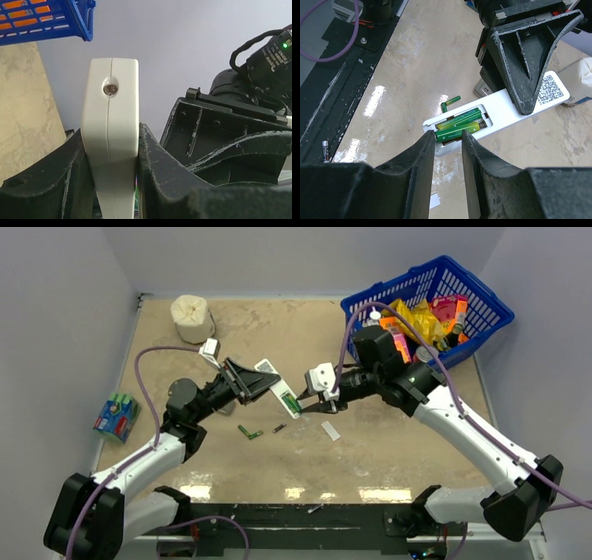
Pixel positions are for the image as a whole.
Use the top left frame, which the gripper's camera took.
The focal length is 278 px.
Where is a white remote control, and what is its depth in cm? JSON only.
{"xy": [111, 121], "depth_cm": 9.3}
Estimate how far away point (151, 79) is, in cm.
78.7
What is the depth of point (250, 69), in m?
0.297
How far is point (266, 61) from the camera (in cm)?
28.5
